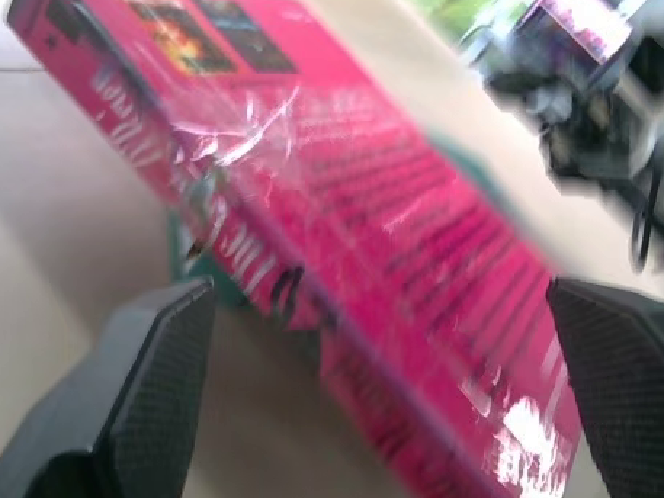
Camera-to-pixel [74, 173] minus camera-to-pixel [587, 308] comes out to 12.8 centimeters.
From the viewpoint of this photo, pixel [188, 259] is 21.1 centimeters away.
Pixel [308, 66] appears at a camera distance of 25.8 centimeters.
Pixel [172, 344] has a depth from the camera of 7.9 centimeters.
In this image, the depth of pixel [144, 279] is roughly 20.7 centimeters.
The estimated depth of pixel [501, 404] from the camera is 18.3 centimeters.
